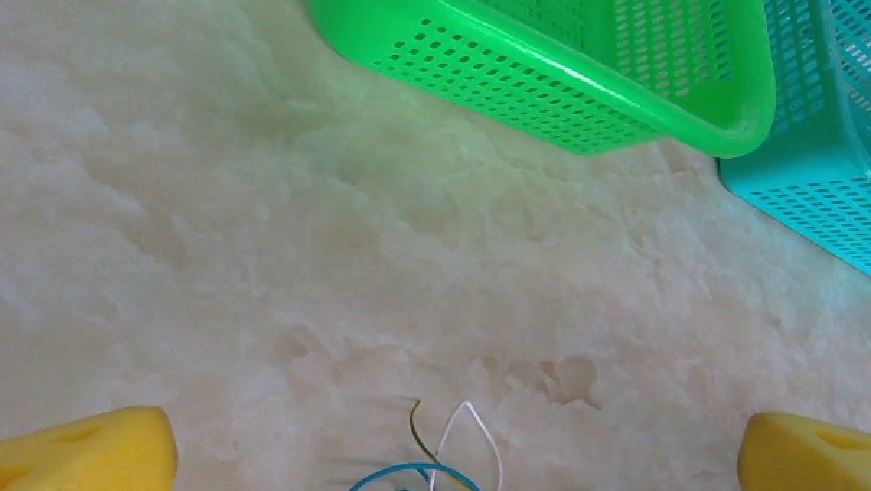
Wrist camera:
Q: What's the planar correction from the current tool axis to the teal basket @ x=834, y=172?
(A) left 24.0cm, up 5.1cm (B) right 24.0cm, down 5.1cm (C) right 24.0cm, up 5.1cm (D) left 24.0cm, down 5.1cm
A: B
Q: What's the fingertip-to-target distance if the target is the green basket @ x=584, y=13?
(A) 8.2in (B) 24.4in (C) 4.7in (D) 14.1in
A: D
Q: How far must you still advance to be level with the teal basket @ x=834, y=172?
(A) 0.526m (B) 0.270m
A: B
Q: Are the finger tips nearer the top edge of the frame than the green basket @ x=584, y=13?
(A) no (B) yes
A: A
